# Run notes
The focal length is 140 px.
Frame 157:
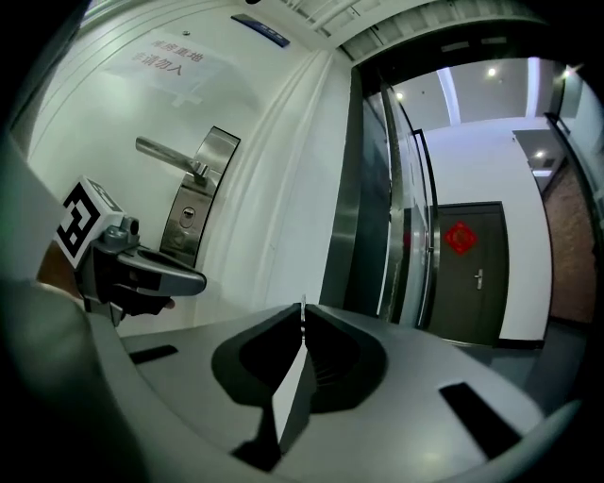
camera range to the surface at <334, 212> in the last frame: 17 in
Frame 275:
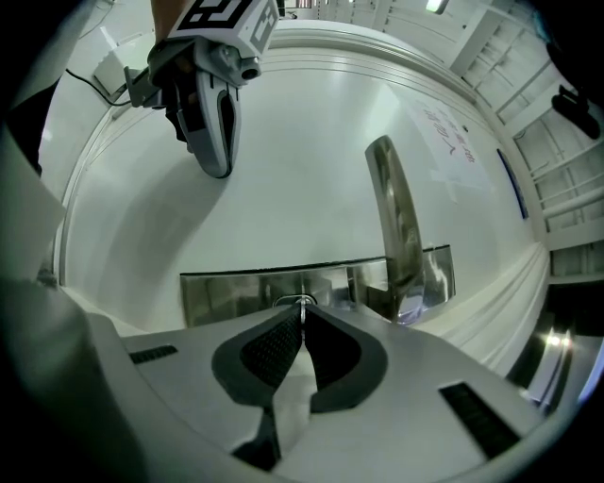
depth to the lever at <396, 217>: 3 in
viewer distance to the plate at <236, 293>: 5 in
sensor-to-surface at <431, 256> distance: 5 in
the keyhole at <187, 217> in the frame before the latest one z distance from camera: 8 in
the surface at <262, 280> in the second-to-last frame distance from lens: 10 in
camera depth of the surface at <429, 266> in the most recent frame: 5 in
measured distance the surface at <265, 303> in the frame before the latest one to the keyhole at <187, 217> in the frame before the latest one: 9 in
